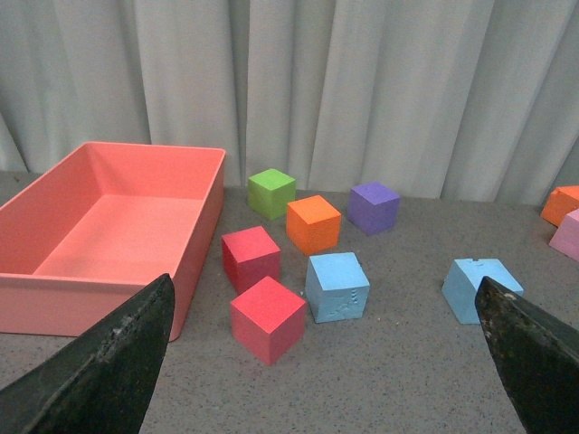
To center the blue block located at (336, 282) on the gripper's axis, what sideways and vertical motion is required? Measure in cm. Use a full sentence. The gripper should go 4.8 centimeters to the right and 20.2 centimeters down.
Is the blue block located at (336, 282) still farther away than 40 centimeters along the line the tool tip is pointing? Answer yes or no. No.
